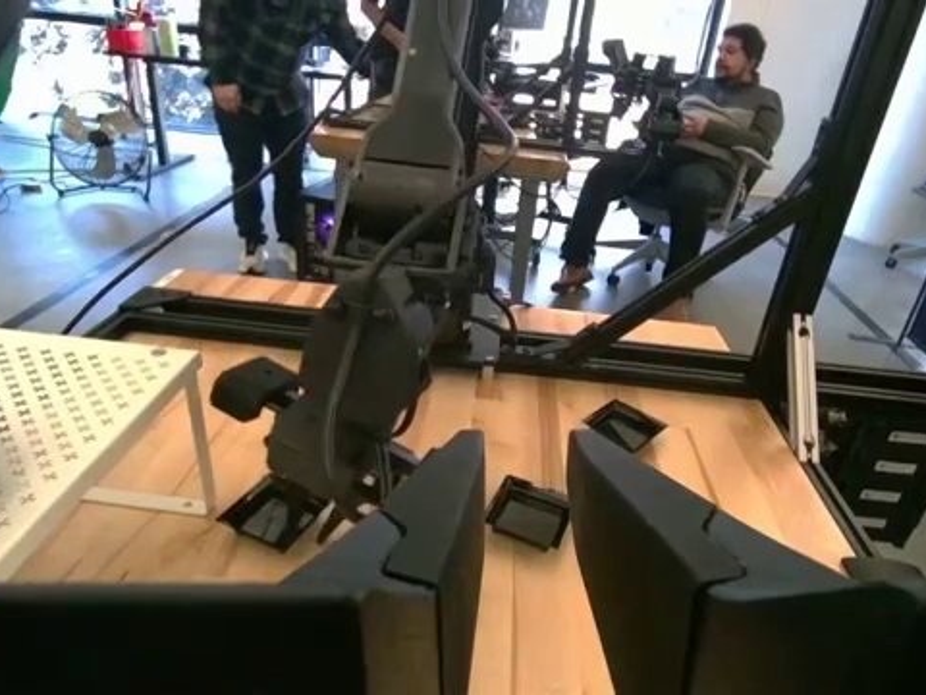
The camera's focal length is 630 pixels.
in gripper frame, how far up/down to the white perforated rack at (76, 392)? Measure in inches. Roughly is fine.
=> 4in down
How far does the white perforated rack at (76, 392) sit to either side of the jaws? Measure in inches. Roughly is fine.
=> 10in to the left
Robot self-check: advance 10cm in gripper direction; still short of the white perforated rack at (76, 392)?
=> yes
